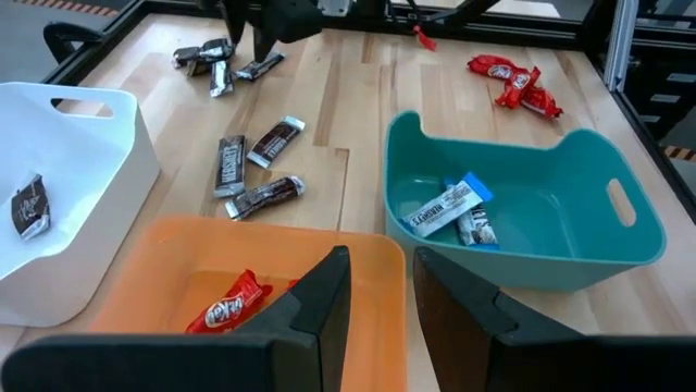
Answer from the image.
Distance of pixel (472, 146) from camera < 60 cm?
yes
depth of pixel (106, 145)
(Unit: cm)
Roughly 35.8 cm.
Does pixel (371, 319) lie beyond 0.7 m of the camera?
no
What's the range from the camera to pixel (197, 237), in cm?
I'd say 27.0 cm.
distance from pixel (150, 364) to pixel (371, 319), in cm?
About 25.8 cm.
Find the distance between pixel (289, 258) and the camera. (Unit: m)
Approximately 0.275 m.
